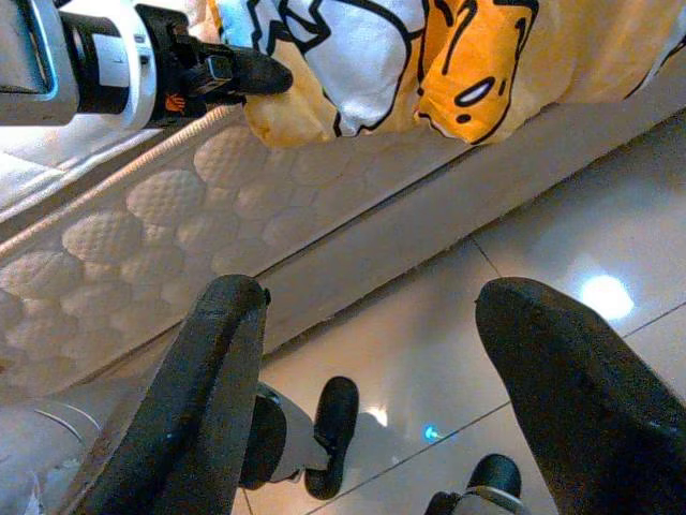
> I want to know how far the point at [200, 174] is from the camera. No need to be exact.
Approx. 37 cm.
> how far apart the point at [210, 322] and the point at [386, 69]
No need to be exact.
Approx. 29 cm.
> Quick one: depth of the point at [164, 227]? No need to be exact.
Approx. 40 cm.
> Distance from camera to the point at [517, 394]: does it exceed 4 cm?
Yes.
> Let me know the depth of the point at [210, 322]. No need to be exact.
Approx. 7 cm.
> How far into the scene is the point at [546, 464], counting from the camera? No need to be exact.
Approx. 8 cm.
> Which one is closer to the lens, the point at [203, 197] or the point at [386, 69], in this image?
The point at [386, 69].
